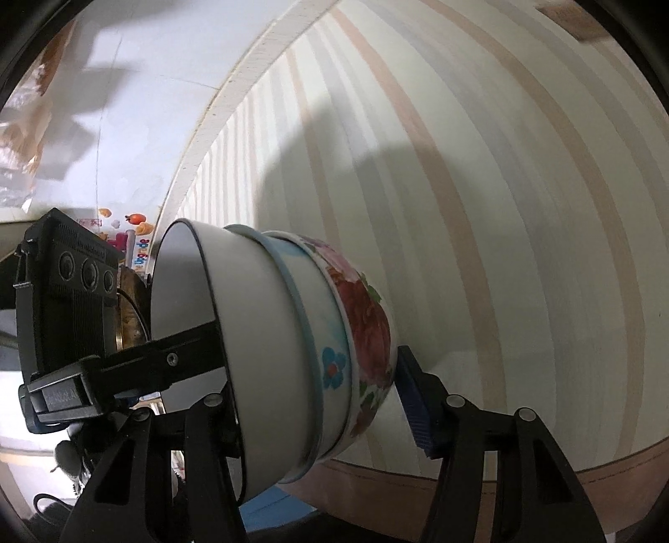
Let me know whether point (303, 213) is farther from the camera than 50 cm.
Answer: no
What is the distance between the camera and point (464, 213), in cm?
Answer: About 11.3 cm from the camera.
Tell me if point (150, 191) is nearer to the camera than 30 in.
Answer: yes
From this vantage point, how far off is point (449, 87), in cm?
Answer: Around 10.8 cm.
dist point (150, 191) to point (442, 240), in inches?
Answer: Best guess: 24.0 in.
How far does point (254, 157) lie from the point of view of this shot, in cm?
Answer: About 25.9 cm from the camera.
